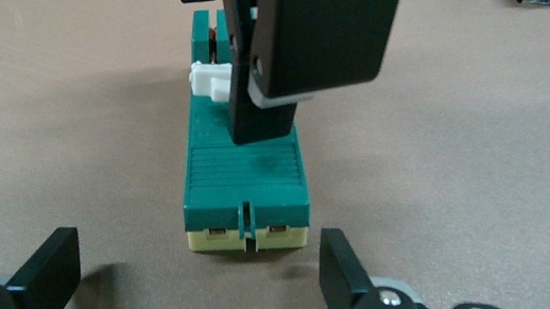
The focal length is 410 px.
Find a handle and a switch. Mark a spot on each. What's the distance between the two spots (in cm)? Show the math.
Handle: pixel (208, 80), depth ≈ 15.5 cm
Switch: pixel (246, 176), depth ≈ 14.6 cm
Difference in the image plane ≈ 3.7 cm
Depth difference = 15.5 - 14.6 = 0.9 cm
Distance = √(difference in the image plane² + depth difference²) = √(3.7² + 0.9²) = 3.8 cm
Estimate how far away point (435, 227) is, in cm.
15.9
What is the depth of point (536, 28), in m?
0.26
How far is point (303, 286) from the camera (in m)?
0.14
